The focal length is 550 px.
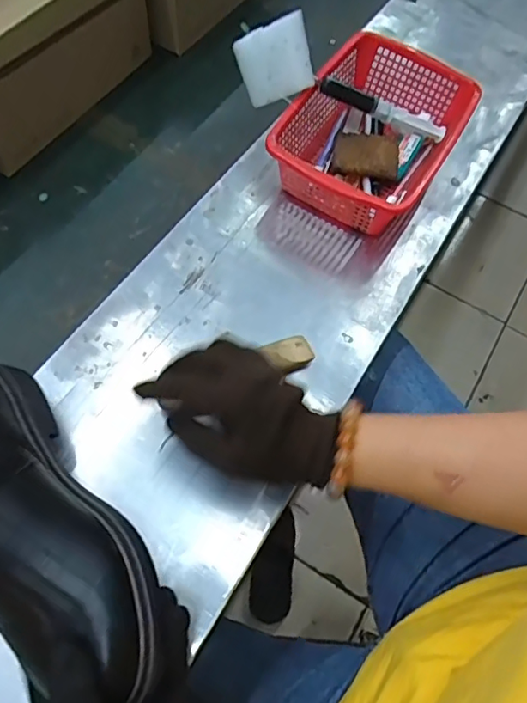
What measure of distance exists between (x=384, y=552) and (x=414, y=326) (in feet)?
3.279

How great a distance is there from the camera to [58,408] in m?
0.436

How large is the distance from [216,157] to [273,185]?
79 millimetres

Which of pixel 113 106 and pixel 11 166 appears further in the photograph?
pixel 113 106

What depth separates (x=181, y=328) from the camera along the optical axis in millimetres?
483

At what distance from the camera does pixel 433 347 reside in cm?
138.9

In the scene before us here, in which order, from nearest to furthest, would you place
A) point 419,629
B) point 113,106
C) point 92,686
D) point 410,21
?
point 92,686
point 419,629
point 113,106
point 410,21

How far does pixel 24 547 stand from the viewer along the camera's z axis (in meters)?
0.303

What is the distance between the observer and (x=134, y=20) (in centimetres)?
61.5

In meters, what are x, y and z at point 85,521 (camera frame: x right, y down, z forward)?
(-0.109, 0.104, 0.335)

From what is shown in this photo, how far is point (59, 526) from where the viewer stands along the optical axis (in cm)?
32.0

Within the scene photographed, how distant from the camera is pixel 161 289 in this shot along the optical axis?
496 mm

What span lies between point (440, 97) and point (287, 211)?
22.1 cm

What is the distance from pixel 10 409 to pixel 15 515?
8.3cm

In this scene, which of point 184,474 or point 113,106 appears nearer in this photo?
point 184,474

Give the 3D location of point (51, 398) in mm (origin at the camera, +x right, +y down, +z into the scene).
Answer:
(-170, 37, 438)

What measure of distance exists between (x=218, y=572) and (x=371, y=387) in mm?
226

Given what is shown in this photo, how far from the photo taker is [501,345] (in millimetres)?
1428

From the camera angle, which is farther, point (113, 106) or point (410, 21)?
point (410, 21)

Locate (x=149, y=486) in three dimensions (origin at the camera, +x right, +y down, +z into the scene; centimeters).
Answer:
(-8.7, 10.3, 41.8)

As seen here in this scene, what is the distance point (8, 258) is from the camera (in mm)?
525

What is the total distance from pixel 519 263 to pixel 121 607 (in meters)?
1.542

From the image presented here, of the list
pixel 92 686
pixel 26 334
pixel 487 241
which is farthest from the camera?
pixel 487 241
